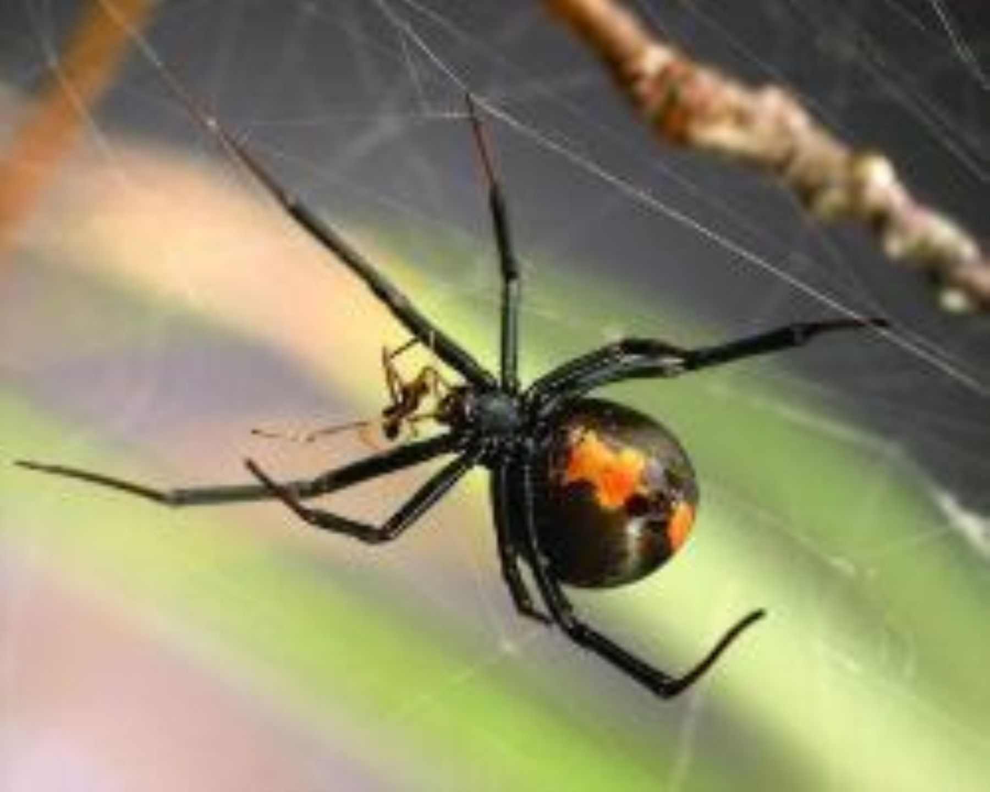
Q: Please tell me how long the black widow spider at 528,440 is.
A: approximately 3.5 cm
